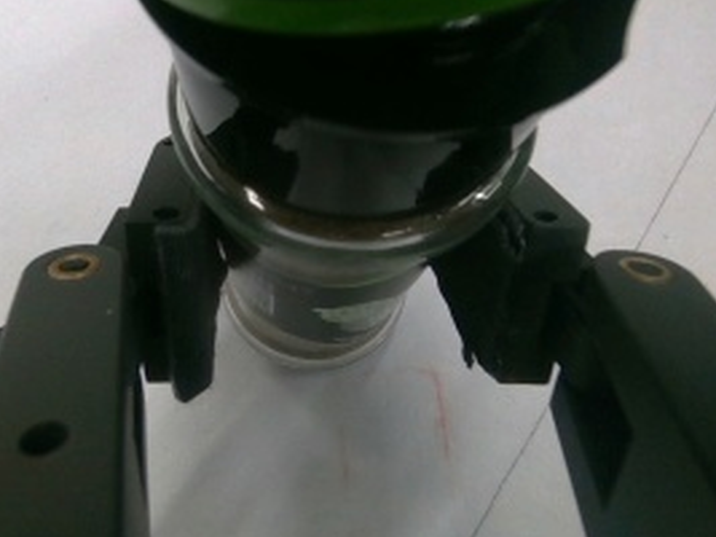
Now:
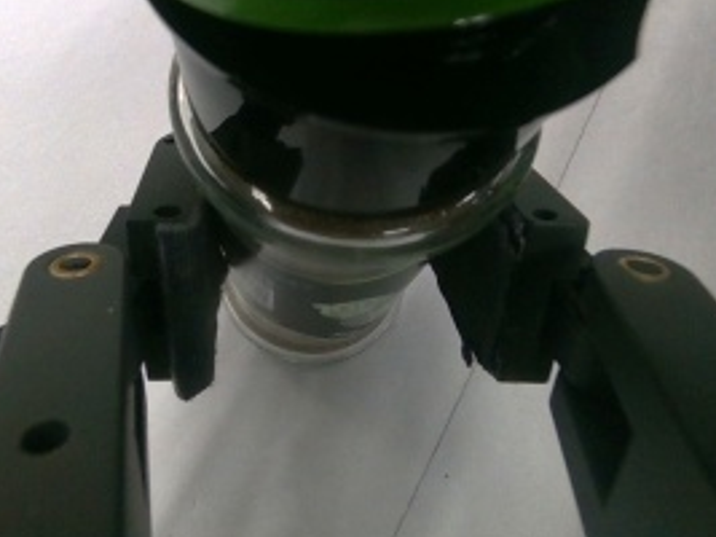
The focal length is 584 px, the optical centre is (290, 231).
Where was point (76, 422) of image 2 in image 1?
on the gripper
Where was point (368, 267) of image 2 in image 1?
on the gripper
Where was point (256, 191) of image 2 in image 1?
on the gripper
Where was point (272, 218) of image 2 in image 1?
on the gripper
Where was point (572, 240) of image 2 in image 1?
on the gripper
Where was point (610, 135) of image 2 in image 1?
out of view
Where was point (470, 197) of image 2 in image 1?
on the gripper
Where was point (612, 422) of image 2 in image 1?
on the gripper
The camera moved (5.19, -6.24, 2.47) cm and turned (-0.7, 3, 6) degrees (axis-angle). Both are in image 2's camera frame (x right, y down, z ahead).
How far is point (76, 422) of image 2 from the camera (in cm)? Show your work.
Same point in image 1: it moves with the camera, so can't triangulate
Estimated depth ≈ 4.2 cm
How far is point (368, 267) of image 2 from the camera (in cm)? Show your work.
Same point in image 1: it moves with the camera, so can't triangulate
Estimated depth ≈ 6.2 cm
